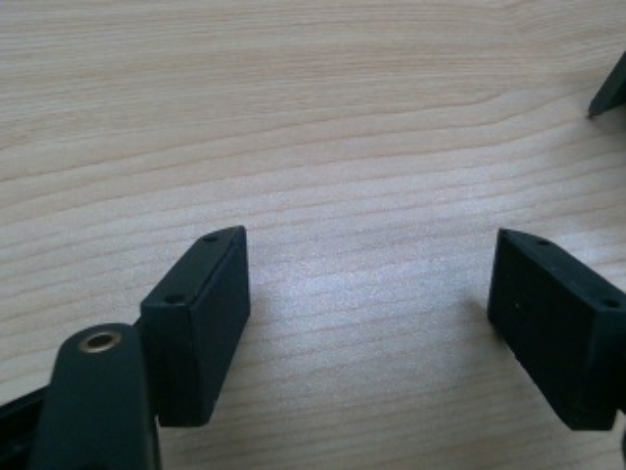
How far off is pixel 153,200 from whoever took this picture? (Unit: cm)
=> Seen from the camera, pixel 153,200 lies at a depth of 12.6 cm.
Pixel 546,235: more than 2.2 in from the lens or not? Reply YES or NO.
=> YES.
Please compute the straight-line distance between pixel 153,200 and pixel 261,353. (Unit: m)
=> Measured point to point, pixel 153,200 and pixel 261,353 are 0.056 m apart.
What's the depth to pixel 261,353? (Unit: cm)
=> The distance from the camera to pixel 261,353 is 10.4 cm.
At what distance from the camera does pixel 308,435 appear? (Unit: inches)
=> The camera sees pixel 308,435 at a depth of 3.7 in.
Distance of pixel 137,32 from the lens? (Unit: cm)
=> In camera coordinates, pixel 137,32 has a depth of 16.4 cm.
